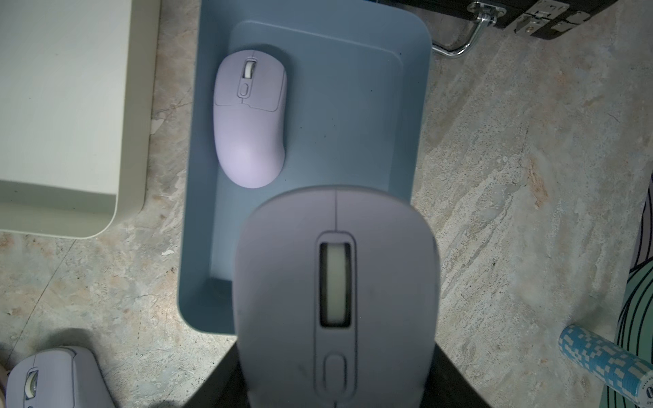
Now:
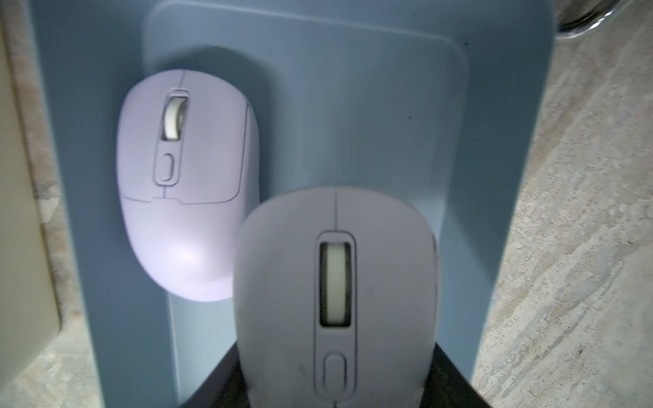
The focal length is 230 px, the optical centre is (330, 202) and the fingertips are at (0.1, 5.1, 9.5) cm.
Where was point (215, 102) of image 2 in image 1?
[269, 66]
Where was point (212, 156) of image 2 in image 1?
[266, 88]
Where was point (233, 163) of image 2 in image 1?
[276, 93]
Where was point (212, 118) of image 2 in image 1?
[268, 71]
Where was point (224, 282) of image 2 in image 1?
[259, 174]
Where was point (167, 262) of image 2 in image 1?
[231, 150]
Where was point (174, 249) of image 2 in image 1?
[238, 139]
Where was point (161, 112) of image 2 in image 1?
[243, 65]
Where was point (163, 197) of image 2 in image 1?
[241, 103]
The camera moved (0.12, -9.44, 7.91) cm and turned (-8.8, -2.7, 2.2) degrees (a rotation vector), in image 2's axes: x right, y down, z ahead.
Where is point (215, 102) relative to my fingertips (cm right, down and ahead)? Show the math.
Match in image 1: (269, 66)
Lens distortion: small, but non-square pixels can throw off triangulation
Estimated depth ≈ 9.4 cm
Right of the camera ≈ -4.7 cm
Down from the camera ≈ -3.8 cm
Offset = (right, down, depth) - fingertips = (-4.7, -3.8, 9.4) - (0.1, 5.1, 9.5) = (-4.8, -8.9, -0.1) cm
Is that point where the fingertips would close? no
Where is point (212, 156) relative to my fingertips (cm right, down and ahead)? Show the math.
Match in image 1: (266, 88)
Lens distortion: small, but non-square pixels can throw off triangulation
Estimated depth ≈ 9.5 cm
Right of the camera = (x - centre x) × depth / focal length = (212 - 330) × 9.5 / 230 = -4.9 cm
Down from the camera = (y - centre y) × depth / focal length = (156 - 202) × 9.5 / 230 = -1.9 cm
Offset = (right, down, depth) - fingertips = (-4.9, -1.9, 9.5) - (0.1, 5.1, 9.5) = (-5.0, -7.0, 0.0) cm
Is that point where the fingertips would close? no
